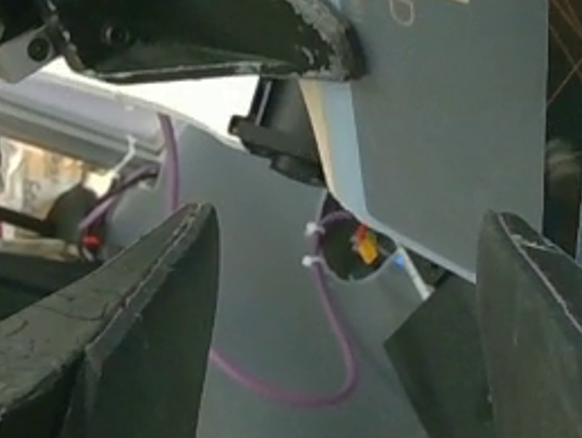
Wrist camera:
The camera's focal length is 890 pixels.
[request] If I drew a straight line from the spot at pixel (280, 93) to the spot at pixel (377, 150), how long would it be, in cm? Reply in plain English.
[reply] Best guess: 35.2 centimetres.
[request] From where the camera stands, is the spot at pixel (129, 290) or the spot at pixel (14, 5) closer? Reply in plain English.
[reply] the spot at pixel (129, 290)
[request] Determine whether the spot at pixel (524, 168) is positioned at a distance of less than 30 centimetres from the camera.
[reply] Yes.
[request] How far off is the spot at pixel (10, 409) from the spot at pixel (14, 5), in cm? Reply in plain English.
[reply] 17.1 centimetres
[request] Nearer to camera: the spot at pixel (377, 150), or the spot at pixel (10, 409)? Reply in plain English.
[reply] The spot at pixel (10, 409) is in front.
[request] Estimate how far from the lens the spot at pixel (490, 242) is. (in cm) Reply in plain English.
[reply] Maybe 13.3 centimetres.
